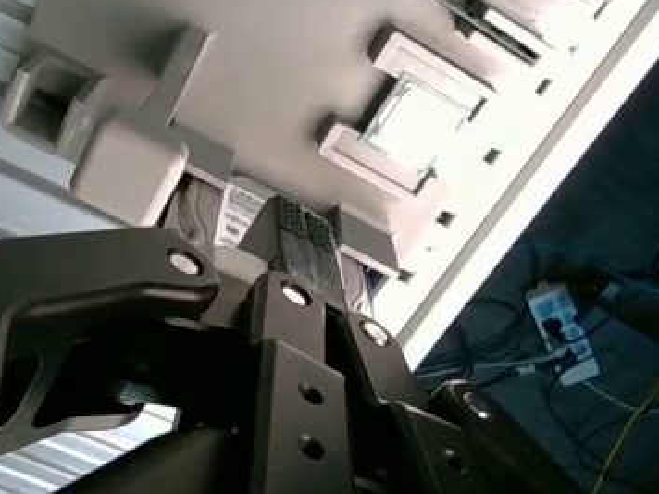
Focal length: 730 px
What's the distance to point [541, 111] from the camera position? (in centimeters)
37.1 centimeters
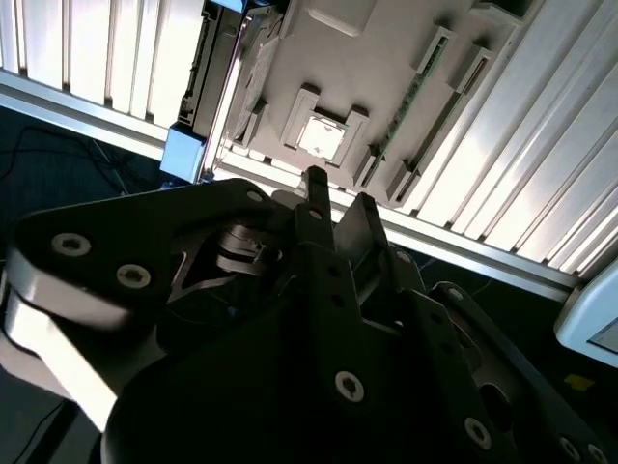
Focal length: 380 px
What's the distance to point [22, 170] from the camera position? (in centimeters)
131.8 centimeters
